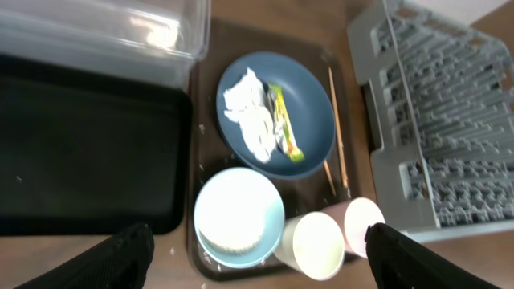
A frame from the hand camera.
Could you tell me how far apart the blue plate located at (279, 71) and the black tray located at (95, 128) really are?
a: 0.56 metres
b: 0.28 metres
b
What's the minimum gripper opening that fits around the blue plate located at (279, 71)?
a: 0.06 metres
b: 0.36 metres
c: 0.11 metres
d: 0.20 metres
d
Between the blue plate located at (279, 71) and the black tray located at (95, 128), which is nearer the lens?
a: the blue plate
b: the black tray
b
